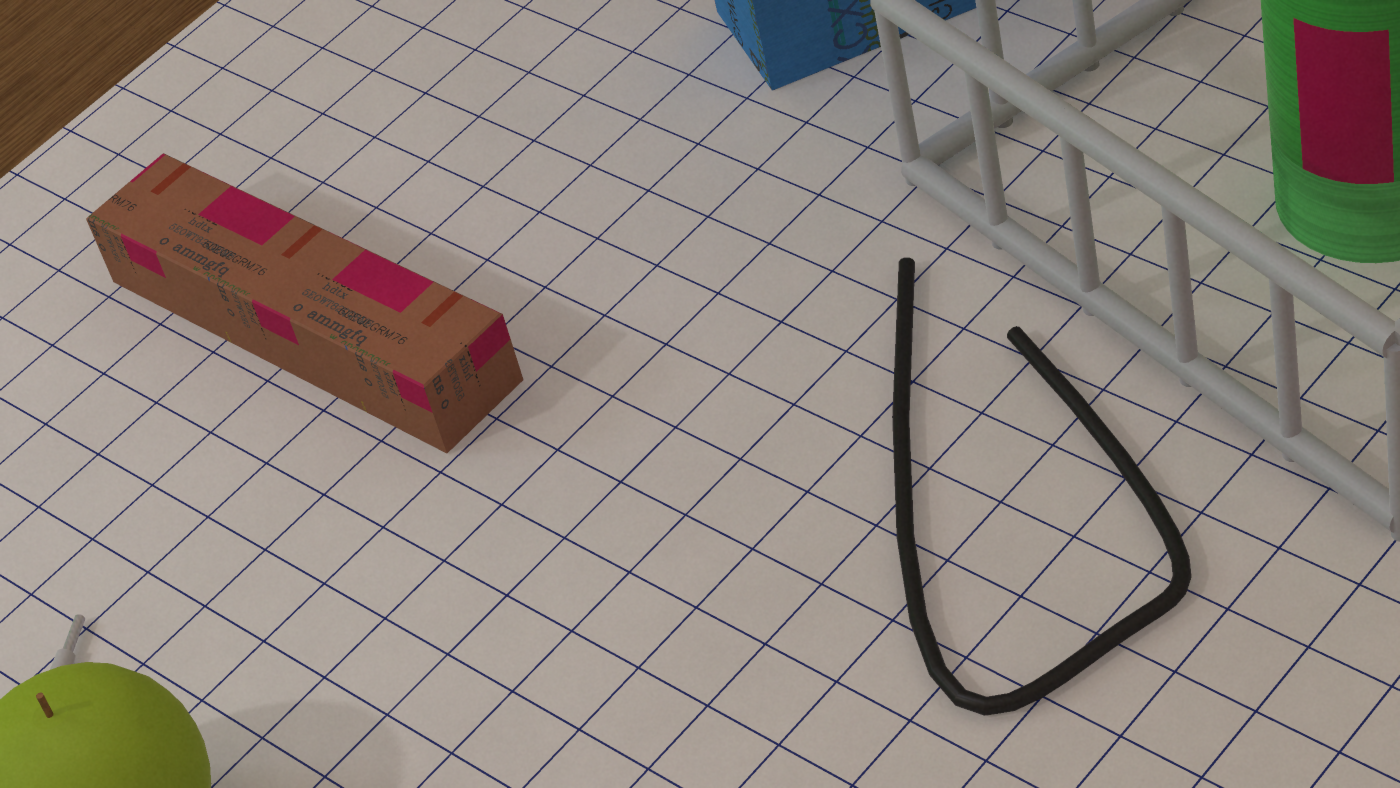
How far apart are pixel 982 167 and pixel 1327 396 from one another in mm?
156

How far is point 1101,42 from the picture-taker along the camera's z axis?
1271 millimetres

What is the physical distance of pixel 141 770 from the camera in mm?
1028

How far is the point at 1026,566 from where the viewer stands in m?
1.102

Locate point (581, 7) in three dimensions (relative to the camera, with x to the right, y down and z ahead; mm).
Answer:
(-51, -167, 1367)

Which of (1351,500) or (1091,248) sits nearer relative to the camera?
(1351,500)

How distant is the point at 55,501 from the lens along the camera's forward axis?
1.213 metres

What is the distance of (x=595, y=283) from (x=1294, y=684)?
339 millimetres

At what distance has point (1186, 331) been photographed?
3.697 feet

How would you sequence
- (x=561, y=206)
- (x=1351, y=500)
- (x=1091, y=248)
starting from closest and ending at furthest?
(x=1351, y=500), (x=1091, y=248), (x=561, y=206)

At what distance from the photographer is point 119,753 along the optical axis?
1.026 m

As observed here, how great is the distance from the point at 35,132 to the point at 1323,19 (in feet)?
5.668

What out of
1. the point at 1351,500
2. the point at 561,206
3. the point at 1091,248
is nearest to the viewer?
the point at 1351,500

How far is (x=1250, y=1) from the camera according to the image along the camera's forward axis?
129.0cm

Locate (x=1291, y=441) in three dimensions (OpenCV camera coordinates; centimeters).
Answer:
(20.7, 1.7, 110.3)

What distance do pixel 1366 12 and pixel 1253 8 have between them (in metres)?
0.199

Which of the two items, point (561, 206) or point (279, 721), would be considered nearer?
point (279, 721)

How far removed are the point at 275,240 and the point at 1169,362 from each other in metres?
0.353

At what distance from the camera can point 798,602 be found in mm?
1109

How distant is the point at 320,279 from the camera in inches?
47.94

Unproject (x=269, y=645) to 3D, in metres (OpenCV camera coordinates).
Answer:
(-0.155, 0.091, 1.141)

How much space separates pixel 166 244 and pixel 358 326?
4.07 inches
